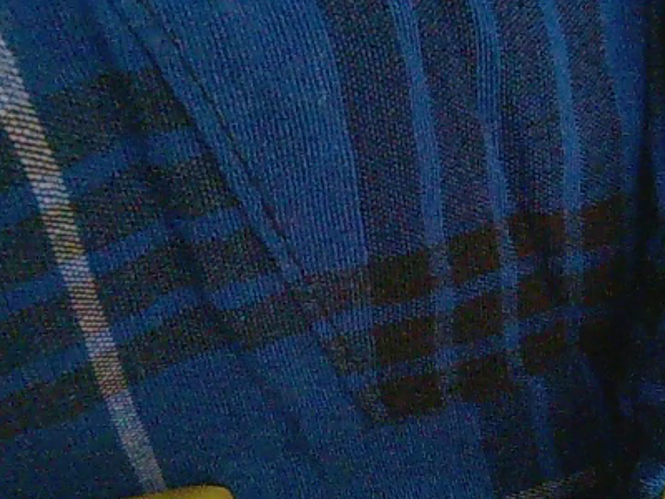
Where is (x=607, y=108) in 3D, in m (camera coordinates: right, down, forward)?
(0.036, -0.019, 0.083)

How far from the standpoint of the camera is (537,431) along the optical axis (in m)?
0.09

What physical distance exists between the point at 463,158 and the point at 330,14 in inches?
0.91

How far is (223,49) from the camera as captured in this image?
0.07m

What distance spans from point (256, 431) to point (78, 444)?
0.79 inches

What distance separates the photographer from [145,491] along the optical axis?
0.09 m

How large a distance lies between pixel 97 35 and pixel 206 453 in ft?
0.16

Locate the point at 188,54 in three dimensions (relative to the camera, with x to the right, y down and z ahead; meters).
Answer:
(-0.015, -0.020, 0.070)

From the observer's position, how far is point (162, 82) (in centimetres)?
7.1

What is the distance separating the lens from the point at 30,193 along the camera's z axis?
0.231ft

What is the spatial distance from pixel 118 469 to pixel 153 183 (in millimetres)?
34

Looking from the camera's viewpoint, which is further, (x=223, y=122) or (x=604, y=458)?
(x=604, y=458)

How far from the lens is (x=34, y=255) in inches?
2.83

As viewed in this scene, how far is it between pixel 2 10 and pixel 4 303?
0.03 m

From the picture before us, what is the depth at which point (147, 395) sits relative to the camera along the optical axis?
80mm

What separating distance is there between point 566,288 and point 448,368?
0.02 m

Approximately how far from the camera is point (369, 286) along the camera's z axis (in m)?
0.08

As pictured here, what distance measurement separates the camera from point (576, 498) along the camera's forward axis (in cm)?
9.5

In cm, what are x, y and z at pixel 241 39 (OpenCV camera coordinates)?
(-0.9, -2.2, 7.0)

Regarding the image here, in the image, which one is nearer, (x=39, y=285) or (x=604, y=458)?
(x=39, y=285)
